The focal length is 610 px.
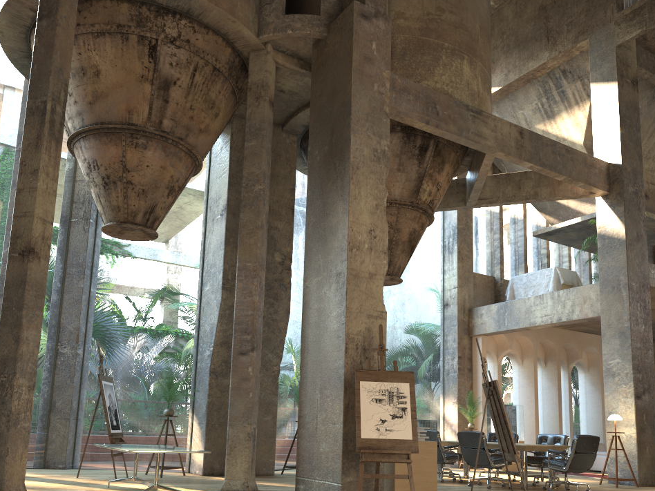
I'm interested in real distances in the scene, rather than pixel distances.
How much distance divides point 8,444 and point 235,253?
5140 millimetres

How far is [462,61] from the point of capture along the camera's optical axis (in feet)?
36.1

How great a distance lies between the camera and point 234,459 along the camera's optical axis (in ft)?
25.2

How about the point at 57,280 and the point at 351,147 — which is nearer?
the point at 351,147

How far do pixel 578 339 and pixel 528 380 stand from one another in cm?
236

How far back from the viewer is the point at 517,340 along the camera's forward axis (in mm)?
16514

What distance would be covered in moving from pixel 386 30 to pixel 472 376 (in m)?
9.43

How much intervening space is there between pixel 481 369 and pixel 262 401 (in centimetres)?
672

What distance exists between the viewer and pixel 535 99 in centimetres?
1562

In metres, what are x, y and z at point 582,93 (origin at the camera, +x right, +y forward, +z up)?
(5.91, 14.72, 3.47)

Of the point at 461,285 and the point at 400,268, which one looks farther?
the point at 461,285

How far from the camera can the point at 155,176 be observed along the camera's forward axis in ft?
29.4

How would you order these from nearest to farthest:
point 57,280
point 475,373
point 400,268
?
point 400,268 → point 475,373 → point 57,280

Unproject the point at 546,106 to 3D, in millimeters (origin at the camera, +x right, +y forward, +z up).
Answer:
(5343, 15485, 3348)

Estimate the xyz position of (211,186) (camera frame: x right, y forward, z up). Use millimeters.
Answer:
(-2195, 11668, 1088)

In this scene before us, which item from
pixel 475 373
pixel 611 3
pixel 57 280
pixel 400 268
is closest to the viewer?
pixel 400 268

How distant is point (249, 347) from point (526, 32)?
11.4 m

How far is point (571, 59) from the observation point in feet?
47.9

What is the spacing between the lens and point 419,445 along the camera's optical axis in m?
7.92

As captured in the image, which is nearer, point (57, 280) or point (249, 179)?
point (249, 179)

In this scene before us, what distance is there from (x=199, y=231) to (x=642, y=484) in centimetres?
1923

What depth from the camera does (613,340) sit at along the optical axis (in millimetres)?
11661

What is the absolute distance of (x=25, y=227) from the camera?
699 centimetres
